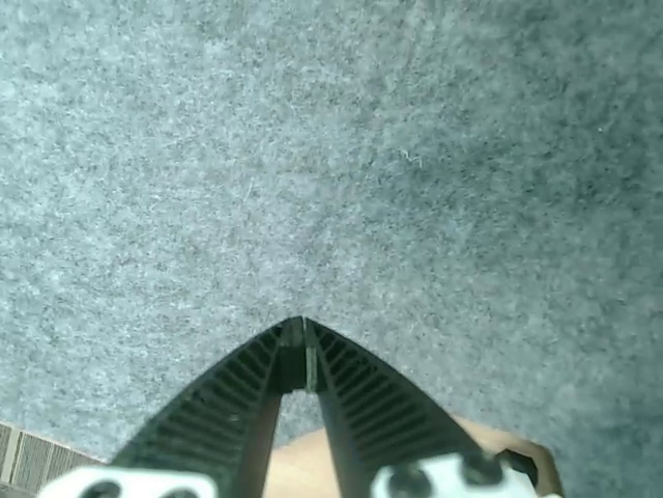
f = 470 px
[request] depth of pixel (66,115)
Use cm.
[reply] It's about 17.9 cm away.
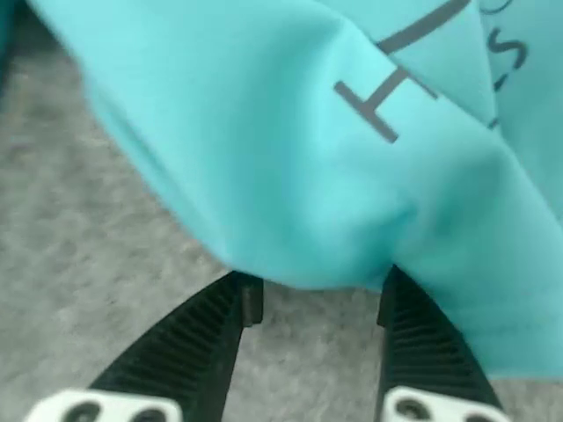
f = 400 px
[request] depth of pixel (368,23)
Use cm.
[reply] It's about 9.2 cm away.
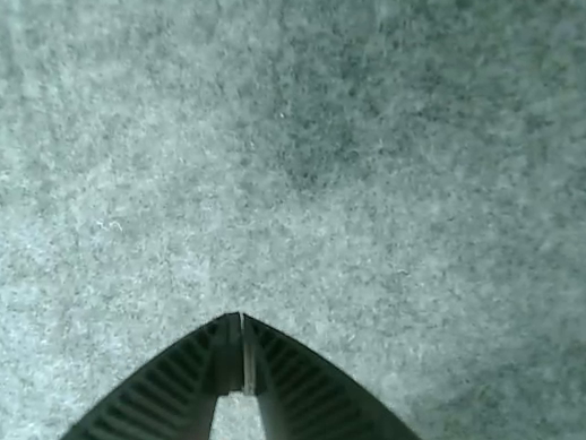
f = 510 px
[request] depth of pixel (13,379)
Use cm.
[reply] It's about 18.7 cm away.
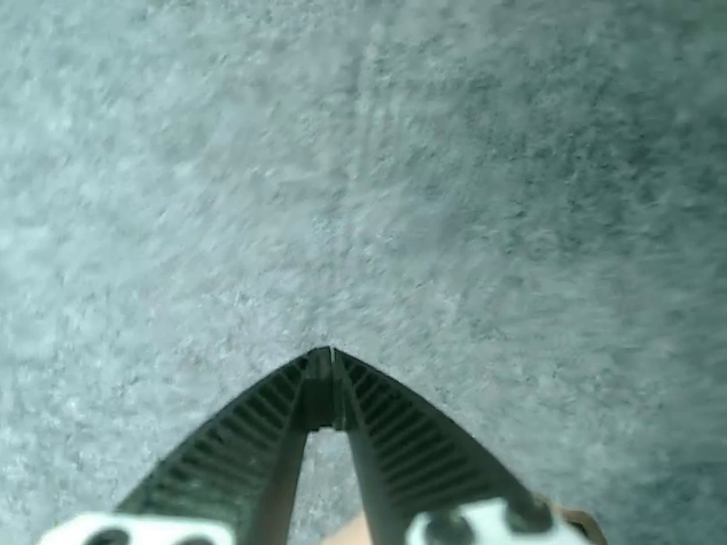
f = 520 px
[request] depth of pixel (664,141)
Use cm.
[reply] It's about 17.6 cm away.
